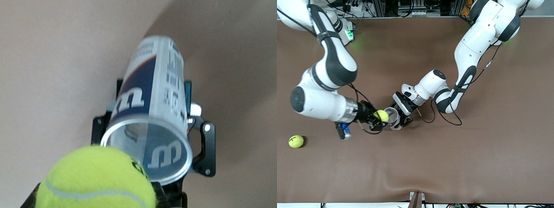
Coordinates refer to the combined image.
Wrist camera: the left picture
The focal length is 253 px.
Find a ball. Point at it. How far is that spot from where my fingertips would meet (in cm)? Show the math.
Where the fingertips would meet: at (99, 191), depth ≈ 16.4 cm
Ball: at (95, 203), depth ≈ 10.5 cm
Ahead = object depth − fingertip depth = 10.5 − 16.4 = -5.9 cm
Right of the fingertips ≈ 0.2 cm
Down from the fingertips ≈ -1.7 cm
Total distance = √(ahead² + right² + down²) = √((-5.9)² + 0.2² + (-1.7)²) = 6.1 cm
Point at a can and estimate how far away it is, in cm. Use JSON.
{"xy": [156, 114], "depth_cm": 21.9}
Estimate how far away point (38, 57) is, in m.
0.43
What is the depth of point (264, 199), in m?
0.51
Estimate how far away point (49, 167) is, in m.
0.58
